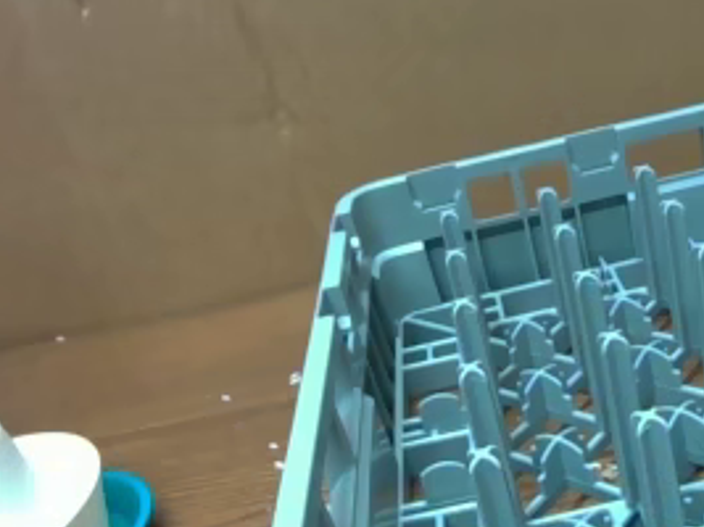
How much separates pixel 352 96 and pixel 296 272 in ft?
0.473

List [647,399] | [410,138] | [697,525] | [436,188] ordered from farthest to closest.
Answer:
[410,138]
[436,188]
[647,399]
[697,525]

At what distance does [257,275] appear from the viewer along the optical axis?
0.666 meters

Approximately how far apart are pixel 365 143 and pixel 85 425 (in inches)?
10.16

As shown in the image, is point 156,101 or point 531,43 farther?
point 156,101

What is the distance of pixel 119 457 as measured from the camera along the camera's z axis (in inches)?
20.18

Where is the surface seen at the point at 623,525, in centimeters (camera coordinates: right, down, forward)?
(10.4, 10.0, 31.3)

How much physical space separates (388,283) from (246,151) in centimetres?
17.7

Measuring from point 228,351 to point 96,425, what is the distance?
93 mm

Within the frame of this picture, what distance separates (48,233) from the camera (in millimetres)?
674

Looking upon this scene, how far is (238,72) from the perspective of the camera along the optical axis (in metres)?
0.599

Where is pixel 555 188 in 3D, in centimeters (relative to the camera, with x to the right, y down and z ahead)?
(12.5, -4.6, 51.0)

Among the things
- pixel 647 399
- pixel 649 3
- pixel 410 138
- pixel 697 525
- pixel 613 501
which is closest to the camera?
pixel 697 525

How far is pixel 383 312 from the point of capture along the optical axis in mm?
494

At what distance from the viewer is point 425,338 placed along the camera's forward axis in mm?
495

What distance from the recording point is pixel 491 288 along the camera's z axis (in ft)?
1.687

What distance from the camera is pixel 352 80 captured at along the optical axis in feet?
1.939

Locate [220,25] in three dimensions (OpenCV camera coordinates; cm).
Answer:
(-8.4, -15.8, 58.7)

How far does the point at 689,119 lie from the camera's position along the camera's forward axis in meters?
0.467

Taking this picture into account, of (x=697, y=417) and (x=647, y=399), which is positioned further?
(x=647, y=399)

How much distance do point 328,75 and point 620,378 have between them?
332mm

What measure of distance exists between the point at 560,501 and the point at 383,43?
0.343 m
